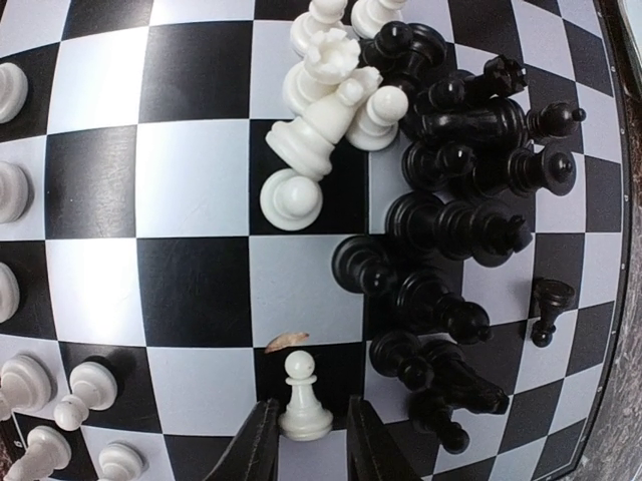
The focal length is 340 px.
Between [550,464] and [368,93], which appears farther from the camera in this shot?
[550,464]

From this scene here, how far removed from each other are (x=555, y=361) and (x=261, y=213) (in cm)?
12.9

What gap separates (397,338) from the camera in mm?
92

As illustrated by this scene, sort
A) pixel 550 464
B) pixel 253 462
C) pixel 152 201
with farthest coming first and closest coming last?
pixel 550 464, pixel 152 201, pixel 253 462

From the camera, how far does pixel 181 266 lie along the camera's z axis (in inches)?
3.46

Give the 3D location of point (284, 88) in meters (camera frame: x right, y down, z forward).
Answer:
(-0.007, -0.041, 0.086)

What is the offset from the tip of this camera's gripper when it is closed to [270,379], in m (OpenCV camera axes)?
(-0.012, -0.012, 0.001)

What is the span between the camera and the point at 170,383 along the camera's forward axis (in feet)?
0.30

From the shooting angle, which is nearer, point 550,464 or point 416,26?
point 416,26

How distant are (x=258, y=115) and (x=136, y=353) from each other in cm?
7.6

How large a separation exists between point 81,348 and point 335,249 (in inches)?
3.25

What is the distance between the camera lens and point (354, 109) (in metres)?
0.07

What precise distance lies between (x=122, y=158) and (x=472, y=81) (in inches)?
3.86

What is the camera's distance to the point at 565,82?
0.10m

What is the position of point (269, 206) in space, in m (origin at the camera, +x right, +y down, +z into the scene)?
(-0.011, -0.009, 0.087)

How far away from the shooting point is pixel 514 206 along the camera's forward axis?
10.1 centimetres

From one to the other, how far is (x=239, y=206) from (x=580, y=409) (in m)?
0.18

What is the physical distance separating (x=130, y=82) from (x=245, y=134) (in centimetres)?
3.8

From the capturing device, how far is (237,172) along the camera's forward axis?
88mm

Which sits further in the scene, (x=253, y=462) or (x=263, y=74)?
(x=263, y=74)

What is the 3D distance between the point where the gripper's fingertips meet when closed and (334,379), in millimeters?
13

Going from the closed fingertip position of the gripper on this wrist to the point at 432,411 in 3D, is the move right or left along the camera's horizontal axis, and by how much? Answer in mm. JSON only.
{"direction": "right", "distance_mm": 38}

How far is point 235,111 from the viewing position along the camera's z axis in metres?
0.09

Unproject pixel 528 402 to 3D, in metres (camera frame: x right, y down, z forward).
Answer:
(0.089, 0.066, 0.111)

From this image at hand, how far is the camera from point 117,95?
8.1cm

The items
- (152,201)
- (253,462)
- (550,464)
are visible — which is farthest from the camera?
(550,464)

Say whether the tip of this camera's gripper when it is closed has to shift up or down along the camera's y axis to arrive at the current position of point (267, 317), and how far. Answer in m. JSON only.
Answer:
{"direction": "up", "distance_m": 0.031}
